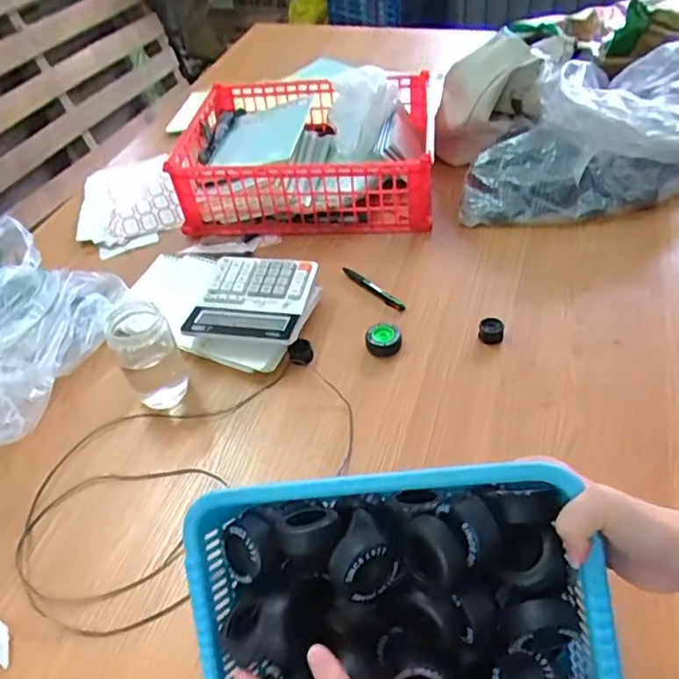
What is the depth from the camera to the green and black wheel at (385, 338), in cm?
87.5
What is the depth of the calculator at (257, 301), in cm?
90.8
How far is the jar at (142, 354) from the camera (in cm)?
83.0
